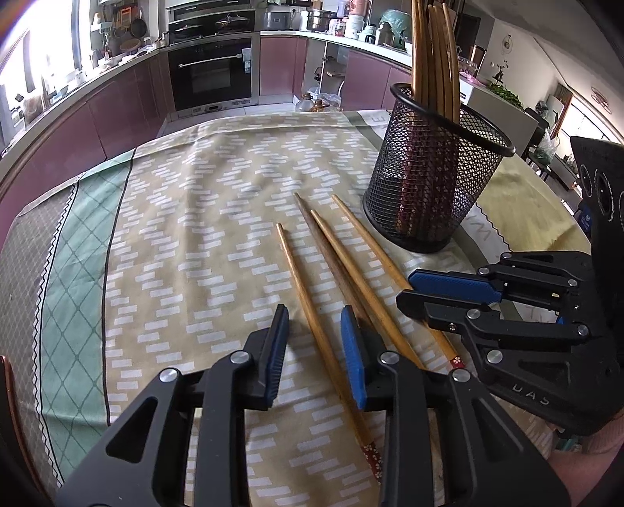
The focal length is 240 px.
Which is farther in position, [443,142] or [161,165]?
[161,165]

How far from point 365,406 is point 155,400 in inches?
2.64

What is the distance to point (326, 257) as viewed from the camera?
0.150 meters

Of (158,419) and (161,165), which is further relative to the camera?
(161,165)

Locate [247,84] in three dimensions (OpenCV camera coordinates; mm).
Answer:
(-611, -1540, 1741)

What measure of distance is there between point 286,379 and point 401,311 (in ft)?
0.250

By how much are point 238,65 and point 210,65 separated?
24.9 cm

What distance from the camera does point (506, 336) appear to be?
0.234 ft

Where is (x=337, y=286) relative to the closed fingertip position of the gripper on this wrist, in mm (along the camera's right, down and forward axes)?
(14, -15, 10)

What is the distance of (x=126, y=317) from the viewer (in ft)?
0.358

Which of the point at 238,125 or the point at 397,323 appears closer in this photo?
the point at 397,323

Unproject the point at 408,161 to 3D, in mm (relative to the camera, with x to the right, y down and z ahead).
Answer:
(55, -53, 124)

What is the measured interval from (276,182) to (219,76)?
219.9cm

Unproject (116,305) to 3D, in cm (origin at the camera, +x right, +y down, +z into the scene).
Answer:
(-12.6, 3.4, 11.2)

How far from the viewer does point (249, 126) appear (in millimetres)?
234

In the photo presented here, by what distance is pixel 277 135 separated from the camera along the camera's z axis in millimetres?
235

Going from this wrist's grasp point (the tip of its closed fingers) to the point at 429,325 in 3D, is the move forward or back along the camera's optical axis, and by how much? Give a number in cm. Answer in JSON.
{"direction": "back", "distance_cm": 2.0}

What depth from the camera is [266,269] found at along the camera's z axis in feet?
0.465

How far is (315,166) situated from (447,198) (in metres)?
0.120

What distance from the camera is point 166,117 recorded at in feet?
5.381

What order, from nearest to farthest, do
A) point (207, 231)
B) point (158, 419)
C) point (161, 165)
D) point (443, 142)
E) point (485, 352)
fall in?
point (158, 419) < point (485, 352) < point (443, 142) < point (207, 231) < point (161, 165)

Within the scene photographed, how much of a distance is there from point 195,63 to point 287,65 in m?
0.834

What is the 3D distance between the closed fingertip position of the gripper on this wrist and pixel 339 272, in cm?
3.0

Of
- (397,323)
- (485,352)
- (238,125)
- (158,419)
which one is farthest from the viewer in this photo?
(238,125)

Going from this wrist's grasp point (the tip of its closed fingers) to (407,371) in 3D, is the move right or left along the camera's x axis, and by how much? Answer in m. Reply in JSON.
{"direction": "right", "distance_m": 0.031}

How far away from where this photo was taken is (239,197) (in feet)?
0.570

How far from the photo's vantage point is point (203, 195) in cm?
17.2
